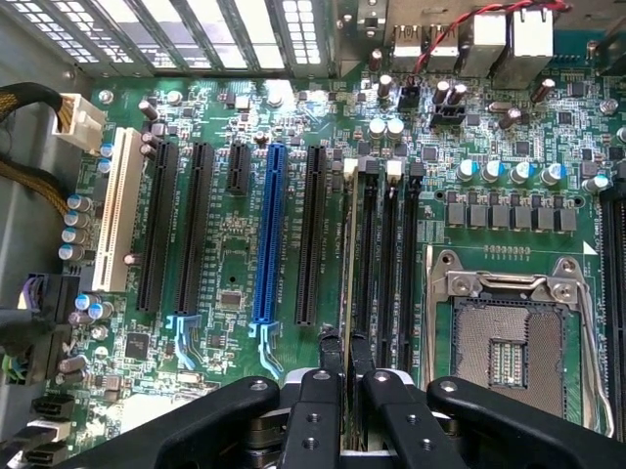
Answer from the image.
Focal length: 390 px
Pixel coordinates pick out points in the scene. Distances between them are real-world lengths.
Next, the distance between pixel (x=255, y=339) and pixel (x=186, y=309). 0.038 meters
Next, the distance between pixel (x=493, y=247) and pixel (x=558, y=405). 0.077 meters
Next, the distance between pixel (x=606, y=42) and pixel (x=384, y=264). 0.157 meters
